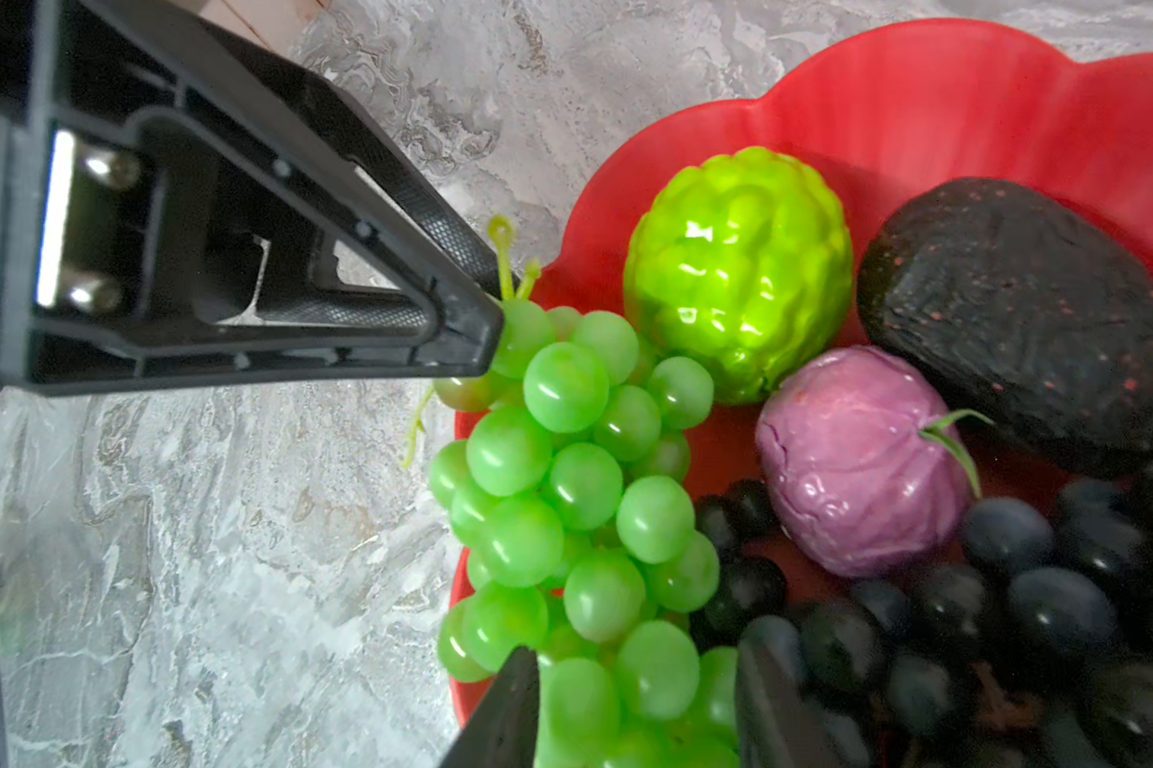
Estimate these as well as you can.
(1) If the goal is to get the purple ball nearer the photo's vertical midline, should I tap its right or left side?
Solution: right
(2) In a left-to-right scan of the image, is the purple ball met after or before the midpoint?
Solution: after
